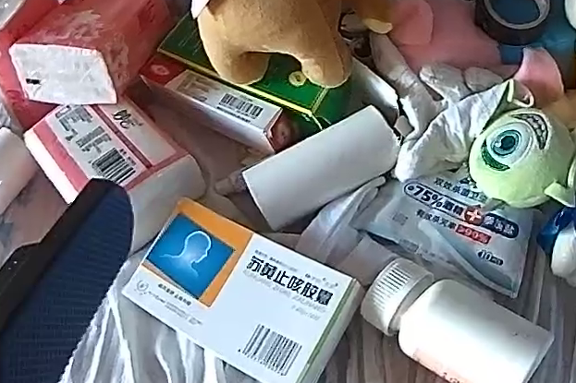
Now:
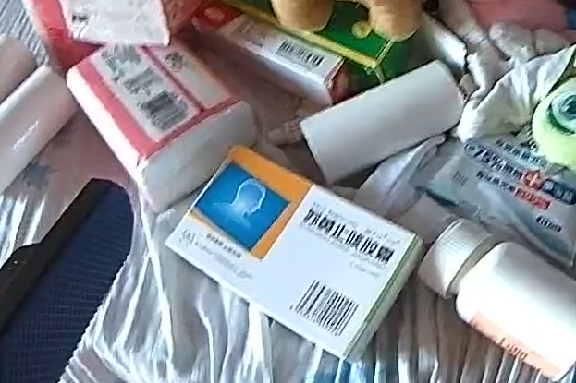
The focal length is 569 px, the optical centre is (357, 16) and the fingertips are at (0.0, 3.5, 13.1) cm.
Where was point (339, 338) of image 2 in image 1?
[285, 379]
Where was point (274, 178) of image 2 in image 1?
[219, 228]
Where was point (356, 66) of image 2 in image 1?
[295, 114]
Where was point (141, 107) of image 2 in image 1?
[93, 165]
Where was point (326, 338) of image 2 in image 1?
[274, 379]
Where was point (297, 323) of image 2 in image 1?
[247, 366]
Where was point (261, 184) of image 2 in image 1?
[207, 234]
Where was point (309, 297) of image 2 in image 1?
[255, 341]
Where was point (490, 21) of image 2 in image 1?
[420, 64]
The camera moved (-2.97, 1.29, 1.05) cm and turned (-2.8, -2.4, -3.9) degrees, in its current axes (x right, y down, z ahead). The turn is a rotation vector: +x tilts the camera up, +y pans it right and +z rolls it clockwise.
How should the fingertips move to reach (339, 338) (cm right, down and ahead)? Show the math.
Same point in image 1: (285, 379)
Lens distortion: too large to triangulate
Estimated depth ≈ 25.1 cm
Right of the camera ≈ -0.9 cm
Down from the camera ≈ 16.1 cm
From the fingertips = (right, down, depth) - fingertips = (-0.9, 16.1, 25.1) - (0.0, 3.5, 13.1) = (-0.9, 12.6, 12.0) cm
Between the fingers? no
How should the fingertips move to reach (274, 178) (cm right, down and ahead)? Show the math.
Same point in image 1: (219, 228)
Lens distortion: too large to triangulate
Estimated depth ≈ 31.8 cm
Right of the camera ≈ -4.8 cm
Down from the camera ≈ 9.4 cm
From the fingertips = (right, down, depth) - fingertips = (-4.8, 9.4, 31.8) - (0.0, 3.5, 13.1) = (-4.8, 5.9, 18.7) cm
Between the fingers? no
